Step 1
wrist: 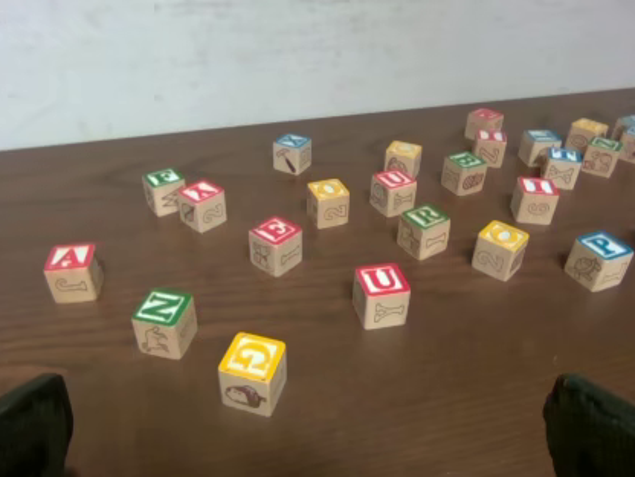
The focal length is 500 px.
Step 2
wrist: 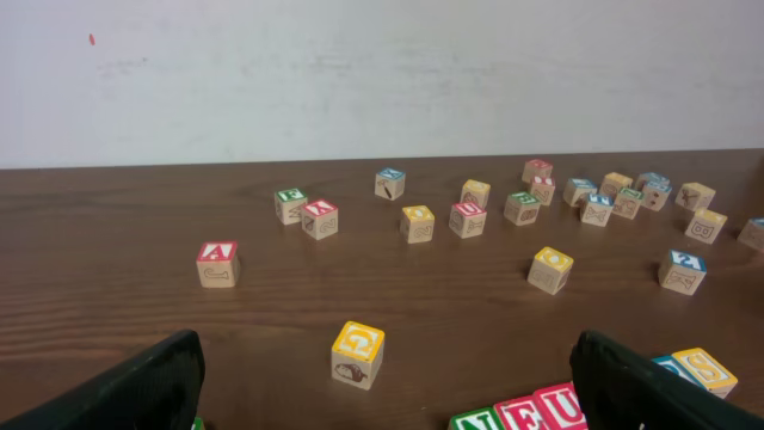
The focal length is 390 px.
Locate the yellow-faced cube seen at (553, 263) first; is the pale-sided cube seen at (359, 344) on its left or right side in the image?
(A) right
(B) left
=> B
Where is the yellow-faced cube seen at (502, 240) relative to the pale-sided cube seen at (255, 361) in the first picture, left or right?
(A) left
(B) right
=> B
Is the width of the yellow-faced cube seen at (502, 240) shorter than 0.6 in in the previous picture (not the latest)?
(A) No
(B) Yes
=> A
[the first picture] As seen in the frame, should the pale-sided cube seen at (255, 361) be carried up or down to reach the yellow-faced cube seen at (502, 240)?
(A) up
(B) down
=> A
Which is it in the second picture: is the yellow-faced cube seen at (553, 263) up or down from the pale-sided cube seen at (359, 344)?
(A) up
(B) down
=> A
